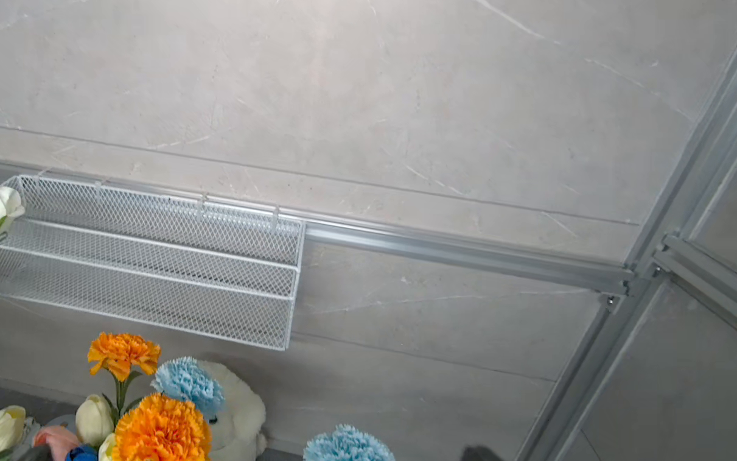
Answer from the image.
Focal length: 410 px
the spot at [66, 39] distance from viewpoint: 449 millimetres
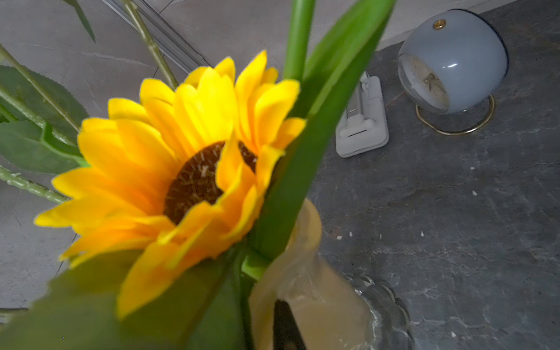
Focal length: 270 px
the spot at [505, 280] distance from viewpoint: 233 millimetres
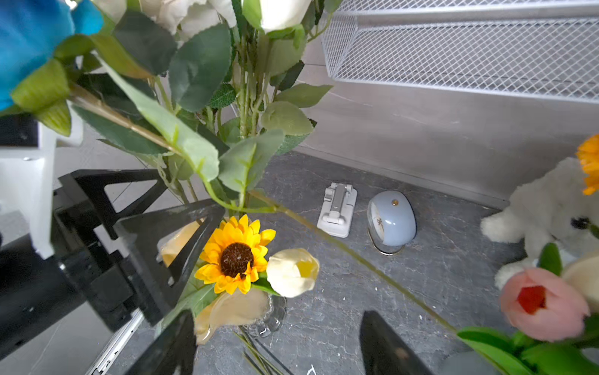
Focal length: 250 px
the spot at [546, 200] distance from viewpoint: 304 millimetres
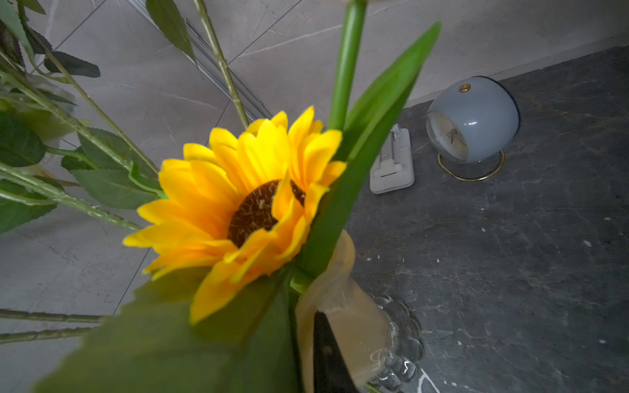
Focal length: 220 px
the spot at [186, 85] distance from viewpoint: 474 millimetres
